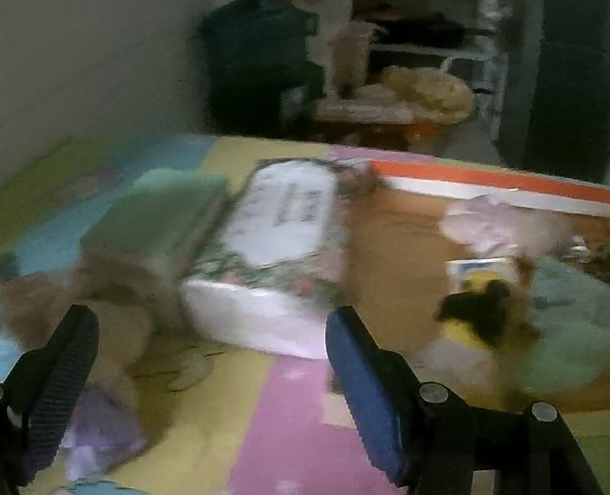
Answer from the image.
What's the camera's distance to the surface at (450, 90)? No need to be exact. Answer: 1.12 metres
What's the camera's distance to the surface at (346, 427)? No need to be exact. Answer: 0.20 metres
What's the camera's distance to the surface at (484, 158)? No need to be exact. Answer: 1.02 metres
